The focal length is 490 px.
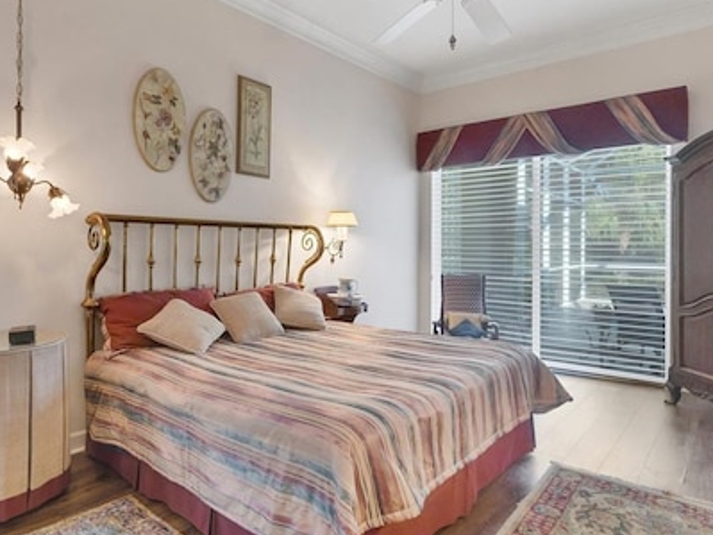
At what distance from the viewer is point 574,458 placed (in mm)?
2961

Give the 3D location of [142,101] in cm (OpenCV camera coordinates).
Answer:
(-135, -105, 293)

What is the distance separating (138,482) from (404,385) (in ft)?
4.52

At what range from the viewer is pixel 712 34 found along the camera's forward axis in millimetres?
3961

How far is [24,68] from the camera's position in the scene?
241 cm

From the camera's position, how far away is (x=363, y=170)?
4831 millimetres

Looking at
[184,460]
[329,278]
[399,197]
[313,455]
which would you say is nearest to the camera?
[313,455]

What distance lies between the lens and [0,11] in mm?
2311

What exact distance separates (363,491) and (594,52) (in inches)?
174

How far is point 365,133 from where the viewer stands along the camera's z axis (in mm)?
4833

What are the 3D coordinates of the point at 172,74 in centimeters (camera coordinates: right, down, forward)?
(-123, -129, 311)

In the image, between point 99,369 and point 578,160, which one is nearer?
point 99,369

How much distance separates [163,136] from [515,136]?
332 cm

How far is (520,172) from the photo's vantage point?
511 cm

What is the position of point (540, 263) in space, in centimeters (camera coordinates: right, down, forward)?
(181, -5, 503)

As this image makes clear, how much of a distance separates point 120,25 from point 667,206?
4460 millimetres

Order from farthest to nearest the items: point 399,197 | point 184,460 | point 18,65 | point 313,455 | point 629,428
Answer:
point 399,197
point 629,428
point 18,65
point 184,460
point 313,455

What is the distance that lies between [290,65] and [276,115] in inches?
18.7

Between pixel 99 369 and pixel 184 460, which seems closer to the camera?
pixel 184 460

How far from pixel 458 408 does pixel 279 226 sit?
222cm

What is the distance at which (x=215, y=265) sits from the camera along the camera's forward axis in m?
3.48

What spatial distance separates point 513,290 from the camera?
520cm

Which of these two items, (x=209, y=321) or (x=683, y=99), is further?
(x=683, y=99)
